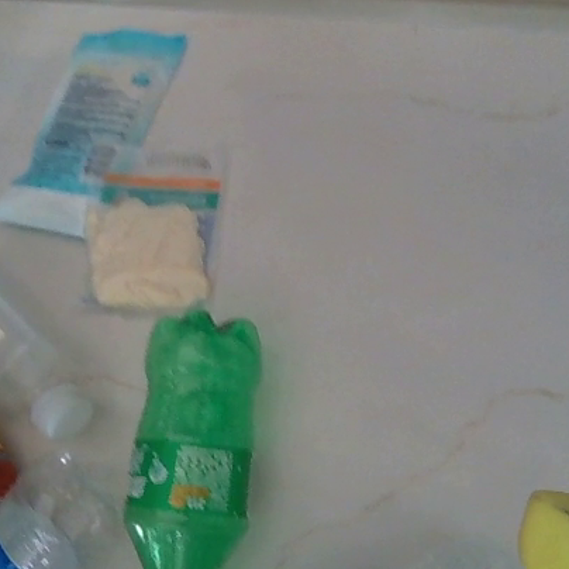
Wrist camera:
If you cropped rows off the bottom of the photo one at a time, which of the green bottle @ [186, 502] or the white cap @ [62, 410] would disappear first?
the green bottle

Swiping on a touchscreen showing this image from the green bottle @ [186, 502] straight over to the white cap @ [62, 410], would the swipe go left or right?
left

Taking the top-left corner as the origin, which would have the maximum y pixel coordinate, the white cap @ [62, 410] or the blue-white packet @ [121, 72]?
the white cap

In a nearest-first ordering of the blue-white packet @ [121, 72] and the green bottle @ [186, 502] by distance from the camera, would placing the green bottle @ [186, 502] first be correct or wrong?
correct

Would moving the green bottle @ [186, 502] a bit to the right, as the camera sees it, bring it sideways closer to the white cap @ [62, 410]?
no

